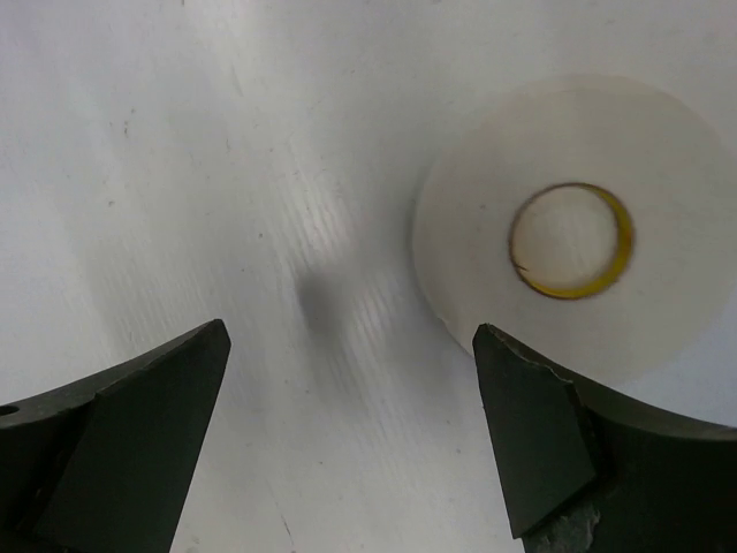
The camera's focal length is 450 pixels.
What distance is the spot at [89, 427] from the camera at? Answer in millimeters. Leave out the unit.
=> 78
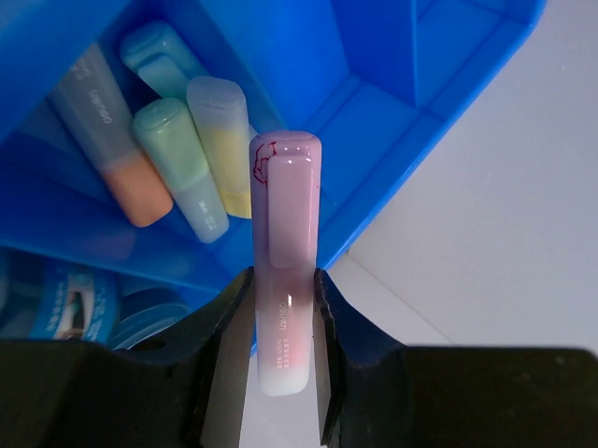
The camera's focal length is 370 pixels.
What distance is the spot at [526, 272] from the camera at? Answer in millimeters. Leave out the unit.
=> 356
